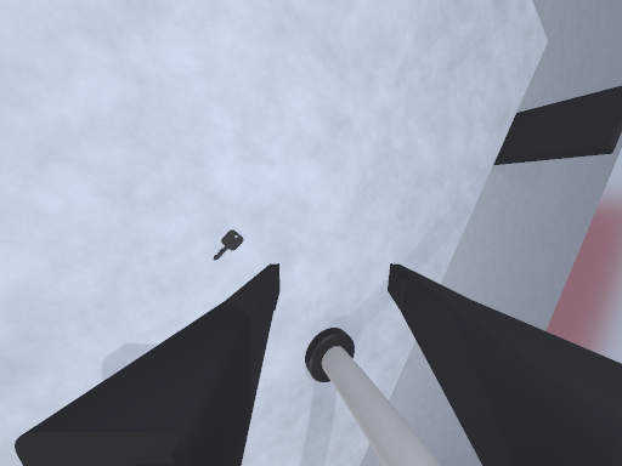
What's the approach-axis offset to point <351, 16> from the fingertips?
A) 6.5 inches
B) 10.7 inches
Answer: B)
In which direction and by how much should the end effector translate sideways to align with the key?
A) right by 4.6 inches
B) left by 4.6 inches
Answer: B)
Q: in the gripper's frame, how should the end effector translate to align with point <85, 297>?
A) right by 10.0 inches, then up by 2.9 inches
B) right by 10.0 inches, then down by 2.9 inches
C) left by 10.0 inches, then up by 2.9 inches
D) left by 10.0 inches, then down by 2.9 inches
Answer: D)
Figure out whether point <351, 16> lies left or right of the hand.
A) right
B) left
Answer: A)
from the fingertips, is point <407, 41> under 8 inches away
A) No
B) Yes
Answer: A)
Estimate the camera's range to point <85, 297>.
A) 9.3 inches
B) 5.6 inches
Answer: A)
